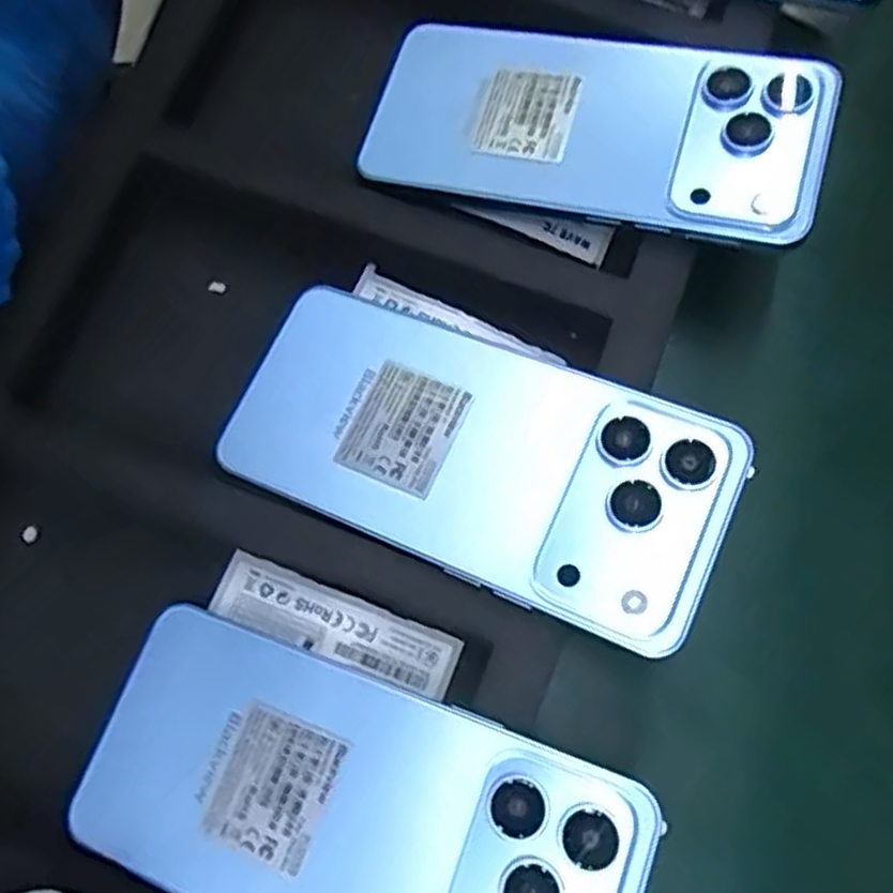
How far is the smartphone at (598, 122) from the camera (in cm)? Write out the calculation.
Edges: (374, 112), (828, 159)
True span across the view ≈ 16.5 cm
Span in pixels = √((828 - 374)² + (159 - 112)²) = 456 px
Focal length ≈ 800 px
Distance from the camera = focal length · true span / span in pixels = 800 · 16.5 / 456 = 28.9 cm
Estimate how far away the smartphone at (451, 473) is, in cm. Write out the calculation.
Edges: (255, 370), (719, 556)
True span across the view ≈ 16.2 cm
Span in pixels = √((719 - 255)² + (556 - 370)²) = 500 px
Distance from the camera = focal length · true span / span in pixels = 800 · 16.2 / 500 = 25.9 cm
